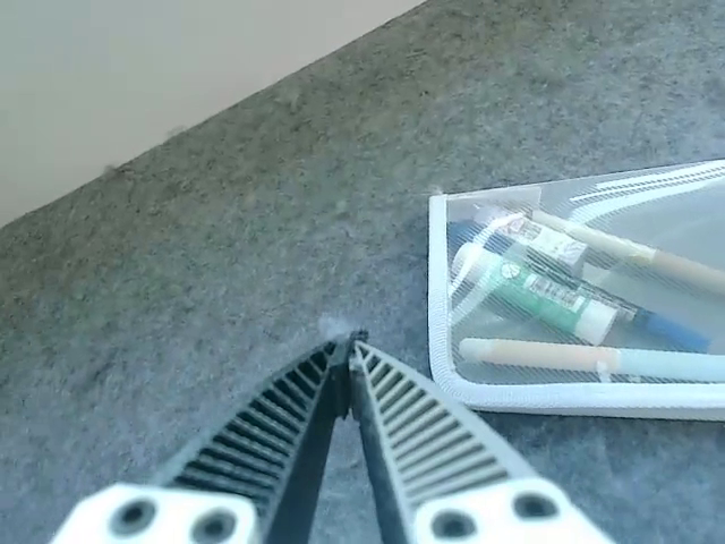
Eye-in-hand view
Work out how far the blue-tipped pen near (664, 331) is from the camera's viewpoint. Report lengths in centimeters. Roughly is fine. 25 cm
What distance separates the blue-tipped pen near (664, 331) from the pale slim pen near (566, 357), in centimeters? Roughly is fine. 5 cm
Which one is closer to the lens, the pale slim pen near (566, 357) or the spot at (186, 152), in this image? the pale slim pen near (566, 357)
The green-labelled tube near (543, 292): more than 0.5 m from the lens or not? nope
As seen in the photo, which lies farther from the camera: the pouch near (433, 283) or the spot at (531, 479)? the pouch near (433, 283)
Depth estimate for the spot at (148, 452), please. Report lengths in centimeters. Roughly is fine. 28 cm
